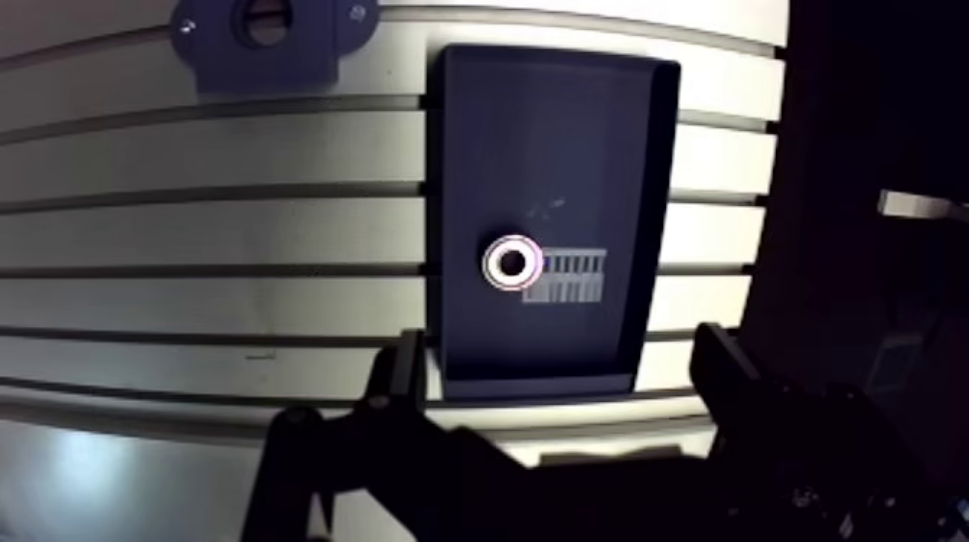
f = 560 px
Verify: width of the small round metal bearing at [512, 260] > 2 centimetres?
yep

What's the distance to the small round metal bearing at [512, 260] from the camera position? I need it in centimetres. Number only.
32.4

